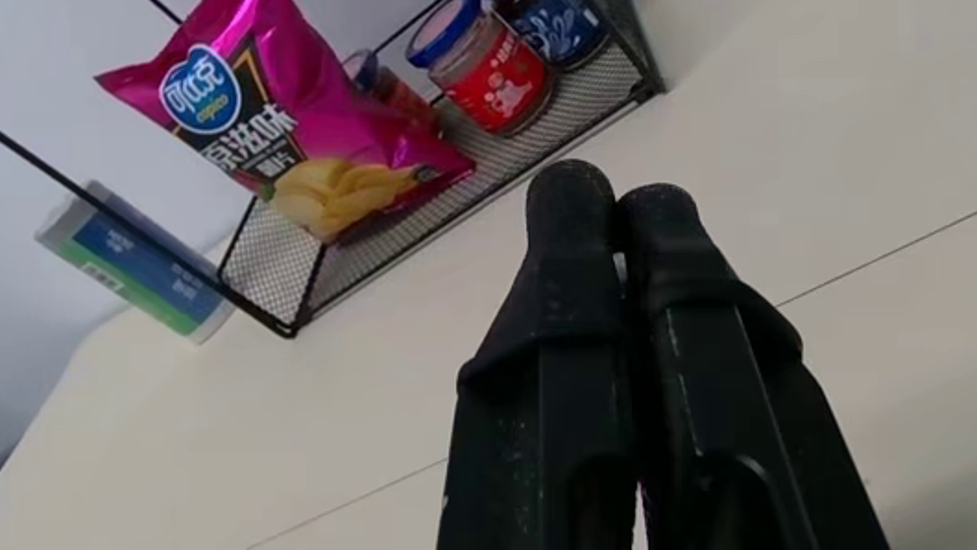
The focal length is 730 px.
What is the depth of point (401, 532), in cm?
29.0
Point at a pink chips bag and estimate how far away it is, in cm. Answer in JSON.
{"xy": [244, 83], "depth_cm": 40.3}
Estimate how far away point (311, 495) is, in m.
0.347
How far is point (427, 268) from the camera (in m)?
0.420
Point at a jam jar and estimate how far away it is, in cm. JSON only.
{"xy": [492, 74], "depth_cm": 43.3}
